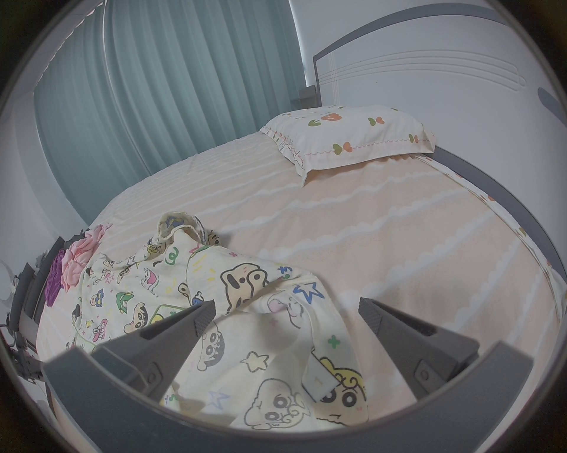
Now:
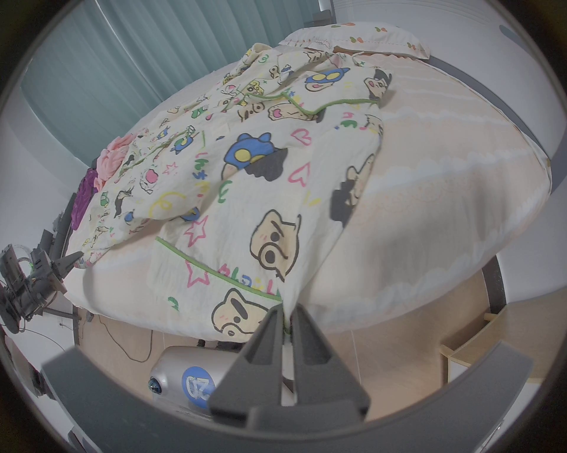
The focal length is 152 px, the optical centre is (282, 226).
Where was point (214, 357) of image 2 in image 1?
out of view
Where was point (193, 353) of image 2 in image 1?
out of view
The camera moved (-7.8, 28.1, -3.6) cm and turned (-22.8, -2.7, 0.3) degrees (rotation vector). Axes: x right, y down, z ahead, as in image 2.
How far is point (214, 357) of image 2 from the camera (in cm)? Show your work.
Match in image 1: out of view, so can't triangulate
Estimated depth ~ 23.2 cm
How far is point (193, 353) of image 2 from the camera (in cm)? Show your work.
Match in image 1: out of view, so can't triangulate
Estimated depth ~ 23.9 cm
